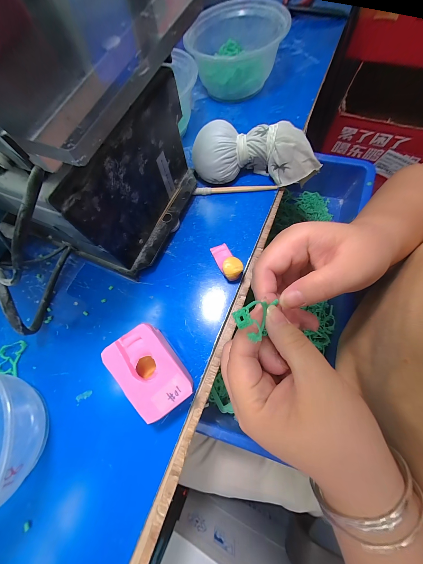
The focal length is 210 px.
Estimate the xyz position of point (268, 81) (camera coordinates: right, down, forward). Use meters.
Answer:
(0.081, -0.288, 0.318)

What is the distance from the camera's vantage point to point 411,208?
0.686 ft

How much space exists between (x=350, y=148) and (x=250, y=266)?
43.1 centimetres

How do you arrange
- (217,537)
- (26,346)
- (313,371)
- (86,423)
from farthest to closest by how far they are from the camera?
(217,537), (26,346), (86,423), (313,371)

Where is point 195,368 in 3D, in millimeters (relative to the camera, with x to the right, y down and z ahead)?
(-16, 83, 197)

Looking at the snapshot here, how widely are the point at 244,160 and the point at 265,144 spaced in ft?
0.09

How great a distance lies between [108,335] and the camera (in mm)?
217

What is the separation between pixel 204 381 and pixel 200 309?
0.230 ft

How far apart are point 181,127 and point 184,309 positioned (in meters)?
0.25

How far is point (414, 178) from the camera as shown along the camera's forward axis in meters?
0.25

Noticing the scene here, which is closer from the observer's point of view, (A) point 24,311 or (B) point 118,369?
(B) point 118,369

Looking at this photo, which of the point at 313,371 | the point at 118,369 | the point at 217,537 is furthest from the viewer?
the point at 217,537

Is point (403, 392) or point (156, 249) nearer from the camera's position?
point (403, 392)

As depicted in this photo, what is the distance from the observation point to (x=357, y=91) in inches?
20.83

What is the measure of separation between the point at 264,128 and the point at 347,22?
0.35m

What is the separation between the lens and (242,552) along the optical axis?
0.962ft

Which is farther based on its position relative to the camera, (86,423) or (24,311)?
(24,311)

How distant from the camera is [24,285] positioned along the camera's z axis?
0.25m

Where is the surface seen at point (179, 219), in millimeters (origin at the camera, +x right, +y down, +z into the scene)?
(-41, -75, 259)

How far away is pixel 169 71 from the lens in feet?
0.59

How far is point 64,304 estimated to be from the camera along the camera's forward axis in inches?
9.19

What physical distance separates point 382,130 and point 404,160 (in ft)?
0.27

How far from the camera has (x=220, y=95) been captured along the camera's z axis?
0.32 meters
